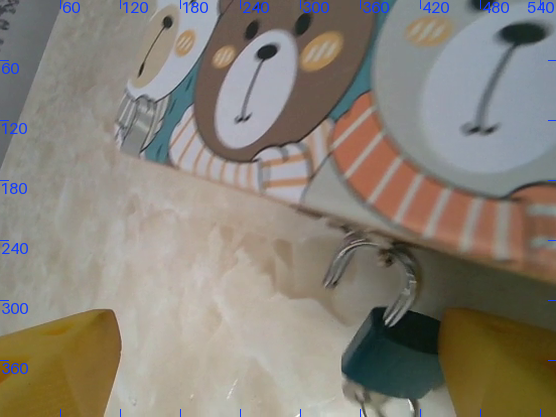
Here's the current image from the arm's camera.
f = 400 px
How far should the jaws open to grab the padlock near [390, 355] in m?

About 0.023 meters

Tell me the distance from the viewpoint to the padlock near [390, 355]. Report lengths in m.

About 0.097 meters

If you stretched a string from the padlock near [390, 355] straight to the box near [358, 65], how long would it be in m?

About 0.071 meters

